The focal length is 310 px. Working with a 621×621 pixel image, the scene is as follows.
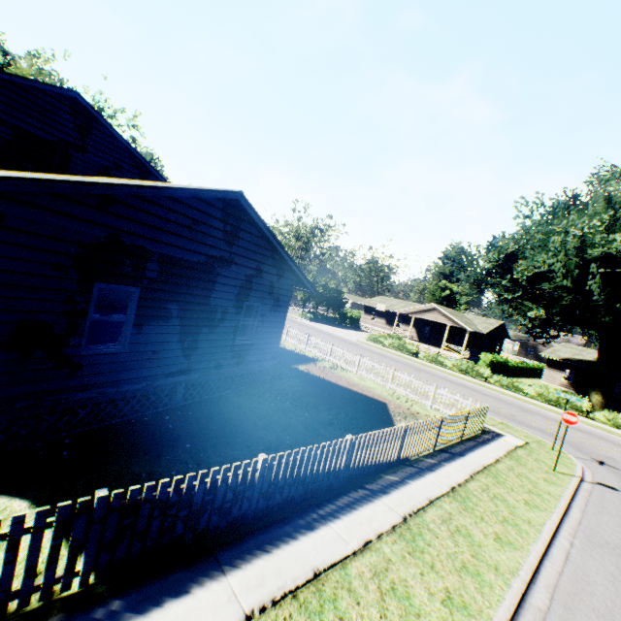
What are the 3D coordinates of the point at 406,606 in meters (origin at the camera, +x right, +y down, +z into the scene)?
(1.45, 4.50, 4.71)

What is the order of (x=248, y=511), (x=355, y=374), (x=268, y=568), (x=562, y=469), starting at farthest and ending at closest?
(x=355, y=374) → (x=562, y=469) → (x=248, y=511) → (x=268, y=568)

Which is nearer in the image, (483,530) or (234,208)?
(483,530)

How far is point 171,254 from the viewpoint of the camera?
8.02 meters

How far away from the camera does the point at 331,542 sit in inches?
220

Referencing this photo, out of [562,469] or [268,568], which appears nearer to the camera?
[268,568]

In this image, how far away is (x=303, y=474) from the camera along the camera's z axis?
6434 mm

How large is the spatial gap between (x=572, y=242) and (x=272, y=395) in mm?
26604

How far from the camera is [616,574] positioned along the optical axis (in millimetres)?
6789

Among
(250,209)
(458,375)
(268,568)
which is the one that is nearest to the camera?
(268,568)

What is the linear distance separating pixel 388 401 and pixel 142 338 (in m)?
11.9

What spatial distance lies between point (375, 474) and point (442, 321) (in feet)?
118

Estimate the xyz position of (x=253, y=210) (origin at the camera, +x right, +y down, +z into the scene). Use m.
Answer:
(-1.72, -3.05, 9.42)

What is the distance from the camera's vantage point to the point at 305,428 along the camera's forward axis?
1019cm

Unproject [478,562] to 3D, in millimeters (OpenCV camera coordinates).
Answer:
(3253, 4866, 6000)

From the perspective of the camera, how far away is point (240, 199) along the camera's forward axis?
8945mm

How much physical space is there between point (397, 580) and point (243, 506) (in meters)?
2.84

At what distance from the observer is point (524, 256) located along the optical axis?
27609 mm

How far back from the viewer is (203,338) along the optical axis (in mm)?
9727

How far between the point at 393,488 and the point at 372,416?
5.02m

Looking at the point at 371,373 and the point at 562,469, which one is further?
the point at 371,373

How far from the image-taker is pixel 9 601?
137 inches

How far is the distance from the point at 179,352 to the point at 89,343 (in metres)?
3.80
